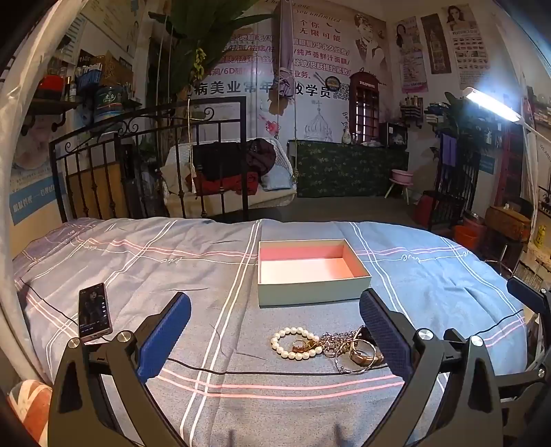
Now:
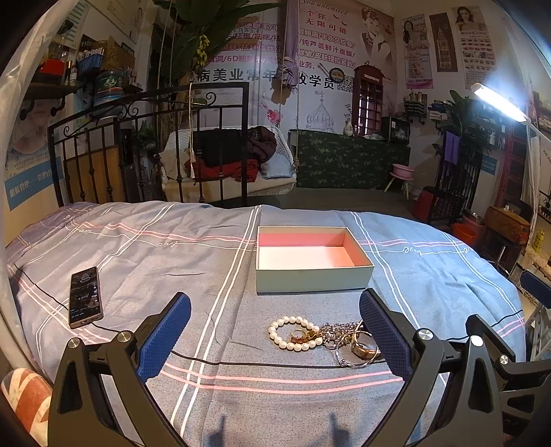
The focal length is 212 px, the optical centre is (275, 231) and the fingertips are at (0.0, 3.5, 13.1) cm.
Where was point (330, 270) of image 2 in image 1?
[329, 282]
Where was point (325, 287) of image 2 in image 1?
[325, 299]
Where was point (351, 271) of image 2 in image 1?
[350, 282]
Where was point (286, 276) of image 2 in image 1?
[286, 289]
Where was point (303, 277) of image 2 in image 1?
[304, 289]
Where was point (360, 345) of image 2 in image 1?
[358, 353]
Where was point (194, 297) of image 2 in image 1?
[198, 310]
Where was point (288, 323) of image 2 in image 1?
[289, 334]
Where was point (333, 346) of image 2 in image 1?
[332, 354]
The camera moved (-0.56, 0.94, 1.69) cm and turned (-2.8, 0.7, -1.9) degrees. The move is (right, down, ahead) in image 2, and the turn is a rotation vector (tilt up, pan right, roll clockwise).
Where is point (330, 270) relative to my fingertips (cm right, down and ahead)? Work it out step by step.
Match in image 1: (329, 282)
Lens distortion: small
With the camera's turn undone = (329, 282) rotated by (2.8, -0.7, 1.9) degrees = (324, 273)
Disparity in x = 324 - 330 = -6 px, too small to triangulate
Estimated depth ≈ 32.6 cm
Right of the camera ≈ 8.8 cm
Down from the camera ≈ 6.2 cm
From the fingertips = (right, down, depth) - fingertips = (8.8, 6.2, 32.6) - (0.0, 3.5, 13.1) = (8.8, 2.7, 19.5) cm
If I closed now, would that point be between the fingertips? no
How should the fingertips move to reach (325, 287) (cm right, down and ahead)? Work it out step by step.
Match in image 1: (325, 299)
Lens distortion: small
With the camera's turn undone = (325, 299) rotated by (2.8, -0.7, 1.9) degrees = (320, 289)
Disparity in x = 320 - 325 = -5 px, too small to triangulate
Estimated depth ≈ 34.3 cm
Right of the camera ≈ 8.6 cm
Down from the camera ≈ 9.5 cm
From the fingertips = (right, down, depth) - fingertips = (8.6, 9.5, 34.3) - (0.0, 3.5, 13.1) = (8.6, 6.0, 21.2) cm
If I closed now, would that point be between the fingertips? no
